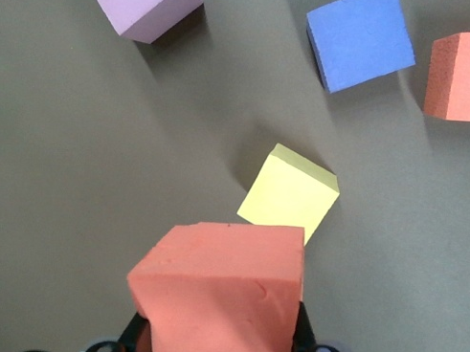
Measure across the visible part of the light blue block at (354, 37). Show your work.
True size ~ 6.3 cm
Edges: (314, 51), (404, 20)
Size in the image = sqrt((404 - 314)**2 + (51 - 20)**2) = 95 px
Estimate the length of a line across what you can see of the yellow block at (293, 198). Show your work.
True size ~ 6.3 cm
Edges: (256, 178), (324, 216)
Size in the image = sqrt((324 - 256)**2 + (216 - 178)**2) = 78 px
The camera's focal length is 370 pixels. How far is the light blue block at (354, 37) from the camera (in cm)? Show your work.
Depth = focal length * true size / size in the image = 370 * 6.3 / 95 = 24.5 cm
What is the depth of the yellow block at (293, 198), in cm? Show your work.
Depth = focal length * true size / size in the image = 370 * 6.3 / 78 = 29.9 cm
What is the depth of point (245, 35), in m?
0.328
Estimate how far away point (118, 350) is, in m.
0.116
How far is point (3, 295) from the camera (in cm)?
46.1
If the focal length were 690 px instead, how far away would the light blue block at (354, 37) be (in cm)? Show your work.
Depth = focal length * true size / size in the image = 690 * 6.3 / 95 = 45.8 cm
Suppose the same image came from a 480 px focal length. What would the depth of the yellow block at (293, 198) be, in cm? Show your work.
Depth = focal length * true size / size in the image = 480 * 6.3 / 78 = 38.8 cm
